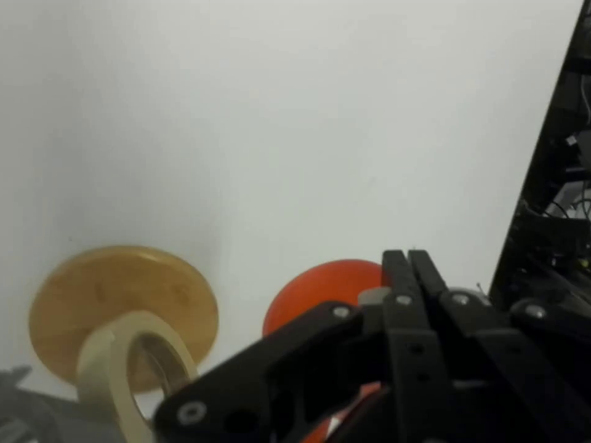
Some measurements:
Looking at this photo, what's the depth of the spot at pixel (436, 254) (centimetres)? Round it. 47
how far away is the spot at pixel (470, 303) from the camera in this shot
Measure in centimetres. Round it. 12
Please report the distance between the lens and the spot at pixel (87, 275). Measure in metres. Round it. 0.39
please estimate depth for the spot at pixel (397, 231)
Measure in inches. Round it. 18
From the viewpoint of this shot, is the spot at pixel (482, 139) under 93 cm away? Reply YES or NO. YES.
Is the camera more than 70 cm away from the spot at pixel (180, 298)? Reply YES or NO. NO.
